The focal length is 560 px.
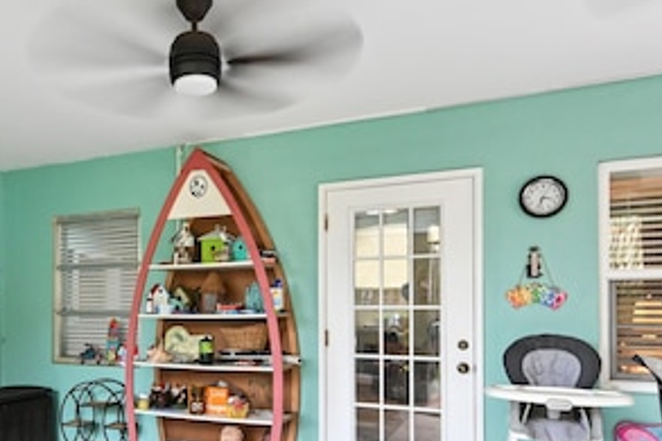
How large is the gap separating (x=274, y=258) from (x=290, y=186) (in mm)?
571

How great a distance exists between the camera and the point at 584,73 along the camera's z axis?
3.72m

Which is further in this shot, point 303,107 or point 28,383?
point 28,383

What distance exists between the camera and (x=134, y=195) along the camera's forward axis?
15.3 feet

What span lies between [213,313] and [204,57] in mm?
2301

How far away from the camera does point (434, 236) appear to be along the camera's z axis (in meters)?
4.06

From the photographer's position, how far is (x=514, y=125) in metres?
4.01

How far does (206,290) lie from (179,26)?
231cm

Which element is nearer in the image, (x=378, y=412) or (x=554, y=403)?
(x=554, y=403)

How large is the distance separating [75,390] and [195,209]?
6.92 ft

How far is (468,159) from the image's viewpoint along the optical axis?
4.04 meters

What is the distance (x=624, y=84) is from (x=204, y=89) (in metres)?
2.66

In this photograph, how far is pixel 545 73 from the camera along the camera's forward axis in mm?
3675

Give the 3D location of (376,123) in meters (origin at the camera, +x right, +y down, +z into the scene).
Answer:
(0.25, -0.66, 4.23)

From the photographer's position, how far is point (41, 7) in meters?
2.36

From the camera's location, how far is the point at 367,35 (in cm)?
297

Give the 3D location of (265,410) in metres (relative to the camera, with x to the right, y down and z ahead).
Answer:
(-0.52, 1.44, 4.08)

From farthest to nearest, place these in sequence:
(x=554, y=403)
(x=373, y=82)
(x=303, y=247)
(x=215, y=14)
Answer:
(x=303, y=247) > (x=373, y=82) > (x=554, y=403) > (x=215, y=14)

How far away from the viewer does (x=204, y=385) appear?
4.27m

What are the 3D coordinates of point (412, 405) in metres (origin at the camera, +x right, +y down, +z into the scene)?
(0.51, 1.28, 3.93)

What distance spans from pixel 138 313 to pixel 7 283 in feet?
6.13

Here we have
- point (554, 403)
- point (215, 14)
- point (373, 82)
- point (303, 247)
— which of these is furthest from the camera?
point (303, 247)

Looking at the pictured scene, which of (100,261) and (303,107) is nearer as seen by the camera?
(303,107)
